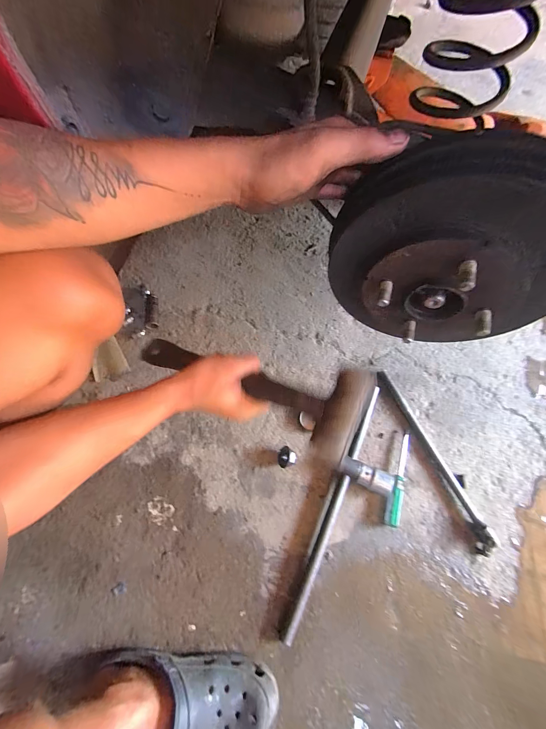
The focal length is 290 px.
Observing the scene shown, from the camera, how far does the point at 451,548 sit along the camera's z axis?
52.7 centimetres

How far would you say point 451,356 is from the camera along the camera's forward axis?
665 millimetres

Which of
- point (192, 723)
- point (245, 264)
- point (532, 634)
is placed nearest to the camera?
point (192, 723)

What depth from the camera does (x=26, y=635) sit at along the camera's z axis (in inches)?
17.84

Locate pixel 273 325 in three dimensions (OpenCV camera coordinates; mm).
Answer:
(2, -90, 682)

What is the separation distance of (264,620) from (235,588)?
65 millimetres

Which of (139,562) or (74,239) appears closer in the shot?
(74,239)

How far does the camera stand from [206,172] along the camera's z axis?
21.6 centimetres

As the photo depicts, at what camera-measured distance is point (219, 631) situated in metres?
0.469

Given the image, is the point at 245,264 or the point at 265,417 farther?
the point at 245,264

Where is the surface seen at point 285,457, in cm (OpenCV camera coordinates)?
(2.4, 17.8, 56.2)

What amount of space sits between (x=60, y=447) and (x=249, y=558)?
1.246ft

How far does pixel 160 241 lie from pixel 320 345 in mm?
493

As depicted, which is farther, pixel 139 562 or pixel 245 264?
pixel 245 264

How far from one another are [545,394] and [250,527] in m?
0.680

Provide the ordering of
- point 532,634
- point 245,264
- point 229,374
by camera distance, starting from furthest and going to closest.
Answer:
point 245,264 → point 532,634 → point 229,374

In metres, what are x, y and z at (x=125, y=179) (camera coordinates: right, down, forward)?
(-0.105, -0.132, 0.210)

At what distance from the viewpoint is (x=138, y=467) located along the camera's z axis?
557 mm

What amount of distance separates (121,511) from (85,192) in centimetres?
52.0

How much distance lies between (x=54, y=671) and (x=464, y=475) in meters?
0.745

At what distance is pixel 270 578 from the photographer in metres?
0.499

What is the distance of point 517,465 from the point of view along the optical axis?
583 millimetres

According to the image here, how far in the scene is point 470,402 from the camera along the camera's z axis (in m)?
0.628
